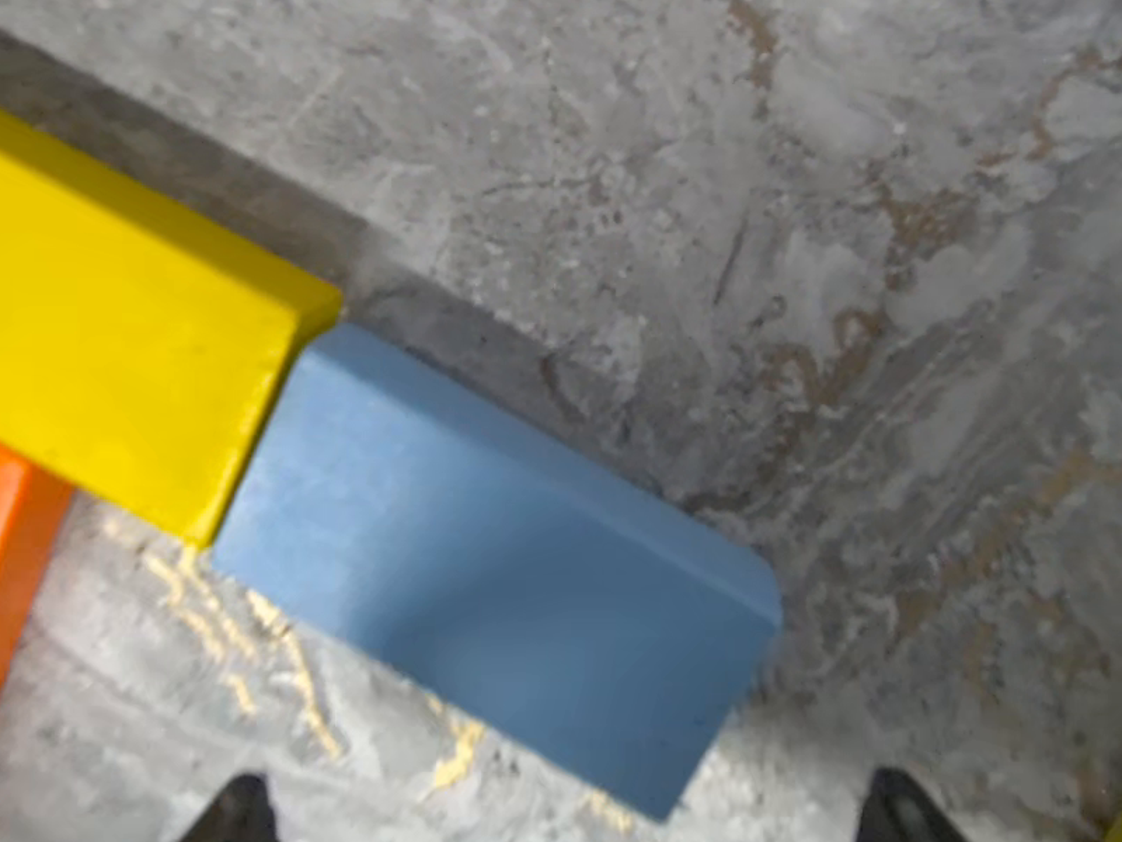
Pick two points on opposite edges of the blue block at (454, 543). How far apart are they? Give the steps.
Real size ≈ 6.0 cm
Opposite edges: (263, 435), (738, 705)
Size in pixels = sqrt((738 - 263)^2 + (705 - 435)^2) = 546 px
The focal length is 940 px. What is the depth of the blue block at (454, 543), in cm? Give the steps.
Depth = focal length * real size / size in pixels = 940 * 6.0 / 546 = 10.3 cm
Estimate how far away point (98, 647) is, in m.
0.129
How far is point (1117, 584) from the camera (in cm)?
11.5
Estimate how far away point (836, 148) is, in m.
0.112
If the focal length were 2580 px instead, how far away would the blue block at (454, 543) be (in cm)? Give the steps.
Depth = focal length * real size / size in pixels = 2580 * 6.0 / 546 = 28.4 cm
